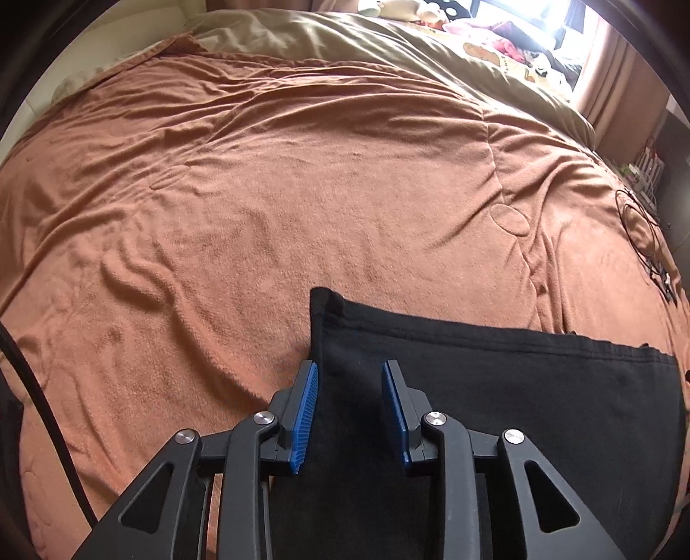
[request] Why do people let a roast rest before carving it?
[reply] Resting helps the meat hold on to its juices when it is cut.
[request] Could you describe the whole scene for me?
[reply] A two-fingered gripper with blue pads reaches over a bed covered by a rumpled, orange-brown blanket. A piece of black fabric lies spread out in front of it. Bright light comes in at the top, where there are curtains and a jumble of colourful things.
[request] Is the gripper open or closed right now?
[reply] Open
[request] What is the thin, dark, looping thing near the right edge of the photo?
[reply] A black cable
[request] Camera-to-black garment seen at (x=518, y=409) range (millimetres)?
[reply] 116 mm.
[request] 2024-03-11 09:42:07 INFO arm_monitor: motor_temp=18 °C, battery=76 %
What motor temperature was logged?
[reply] 18 °C
